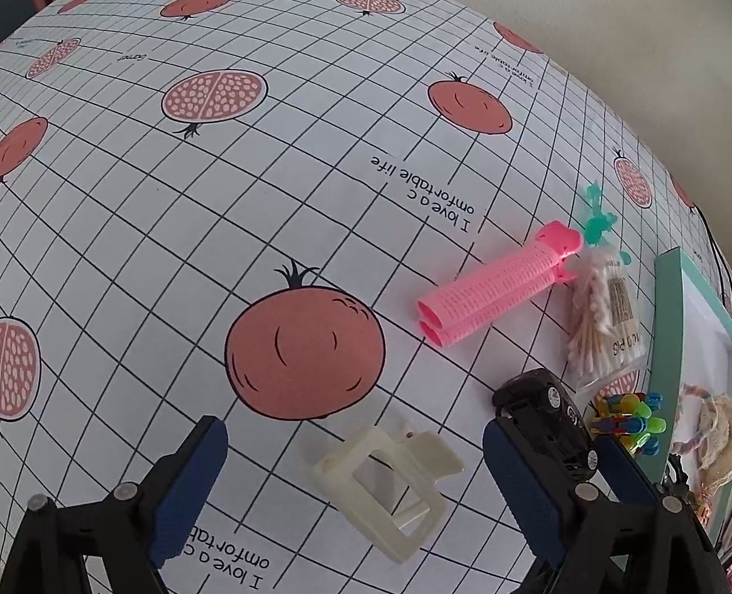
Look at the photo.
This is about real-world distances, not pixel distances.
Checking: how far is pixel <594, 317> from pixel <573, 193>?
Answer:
4.7 in
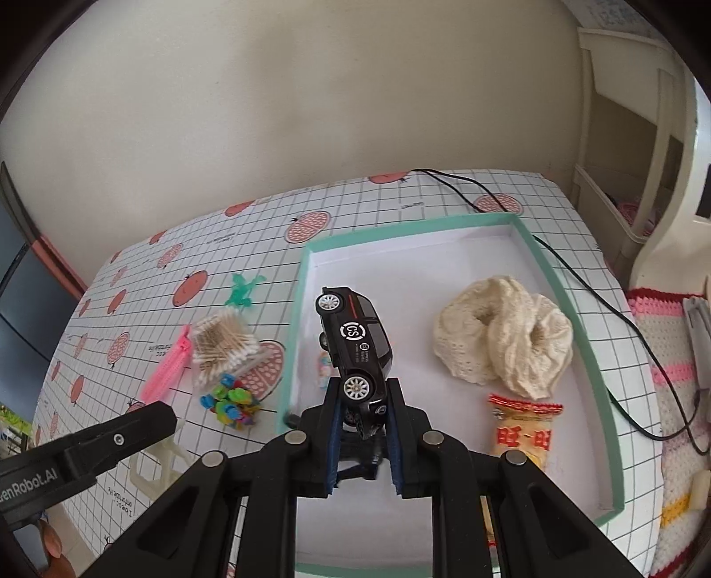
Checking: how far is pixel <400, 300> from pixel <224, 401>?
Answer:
6.8 in
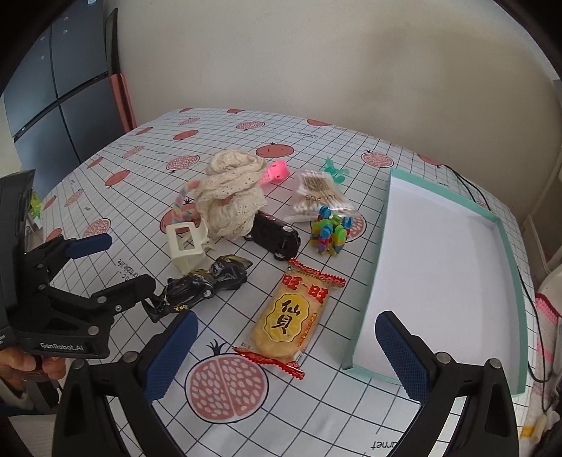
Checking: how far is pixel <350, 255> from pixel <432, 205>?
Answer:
7.4 in
